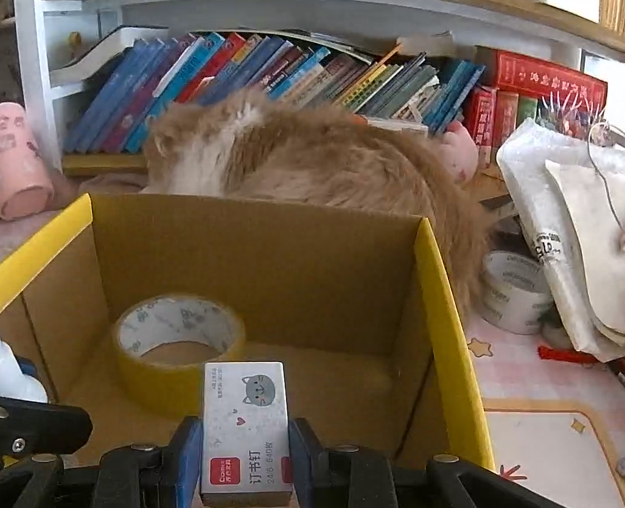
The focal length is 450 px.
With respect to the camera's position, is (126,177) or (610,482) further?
(126,177)

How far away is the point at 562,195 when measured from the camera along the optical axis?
43.0 centimetres

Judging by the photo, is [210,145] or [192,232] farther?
[210,145]

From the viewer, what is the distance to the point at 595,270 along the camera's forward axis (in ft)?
1.266

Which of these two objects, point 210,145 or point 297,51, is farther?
point 297,51

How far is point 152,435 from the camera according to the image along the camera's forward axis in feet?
0.826

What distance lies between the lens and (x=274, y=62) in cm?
61.5

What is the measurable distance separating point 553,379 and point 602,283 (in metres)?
0.120

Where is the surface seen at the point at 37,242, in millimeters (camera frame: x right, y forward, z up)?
(-162, 236, 11)

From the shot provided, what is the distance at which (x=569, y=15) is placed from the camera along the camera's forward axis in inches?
18.79

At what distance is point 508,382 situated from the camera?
32.7 cm

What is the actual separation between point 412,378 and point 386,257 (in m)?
0.083

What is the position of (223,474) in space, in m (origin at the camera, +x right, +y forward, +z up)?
(-0.023, 0.111, -0.059)

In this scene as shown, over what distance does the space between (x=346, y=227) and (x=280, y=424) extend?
178mm

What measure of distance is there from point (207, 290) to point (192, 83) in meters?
0.430

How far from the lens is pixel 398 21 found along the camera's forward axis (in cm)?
69.7

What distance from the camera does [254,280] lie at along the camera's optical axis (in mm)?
314
